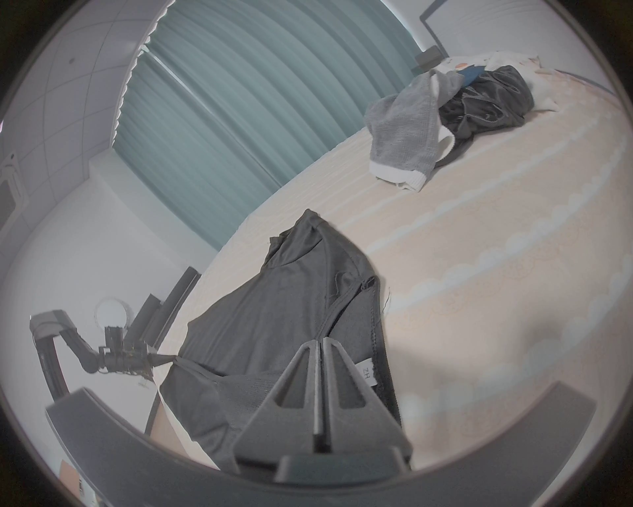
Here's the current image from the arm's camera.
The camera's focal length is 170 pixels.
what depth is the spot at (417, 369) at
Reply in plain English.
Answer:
The spot at (417, 369) sits about 87 mm away.
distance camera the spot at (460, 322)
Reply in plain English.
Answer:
Maybe 87 mm.
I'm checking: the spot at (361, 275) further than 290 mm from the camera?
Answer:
no
